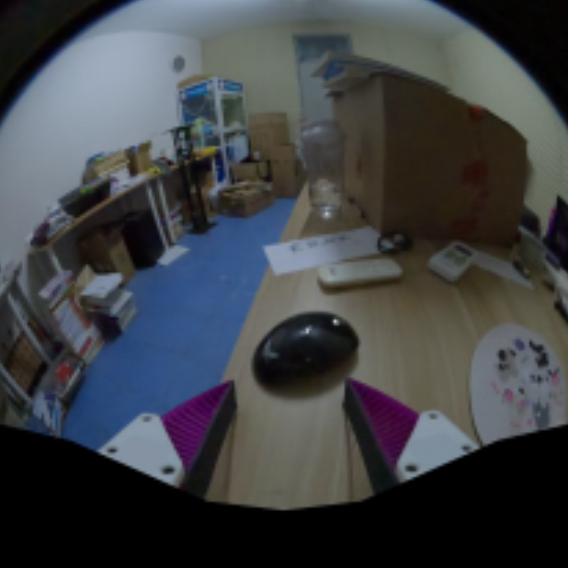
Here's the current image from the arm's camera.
Question: Say the depth of point (268,235). No need to be exact.
Answer: 219 centimeters

Question: distance from camera to the white keyboard near (359,271)? No need to be exact.
Answer: 32 centimeters

Question: Say the depth of the light wooden table near (417,329). No need to be exact.
Answer: 24 centimeters

Question: The black computer mouse near (307,348) is it farther from camera than the large cardboard box near (431,150)? (yes/no)
Answer: no

Question: What's the z-distance of the blue floor near (169,315) from the camera? No need to be exact.
Answer: 140 centimeters

Question: what is distance of point (139,301) to the camera
No need to be exact.
Answer: 154 centimeters

Question: Is point (467,368) nearer to the camera than point (194,329), or the other way round?
Answer: point (467,368)

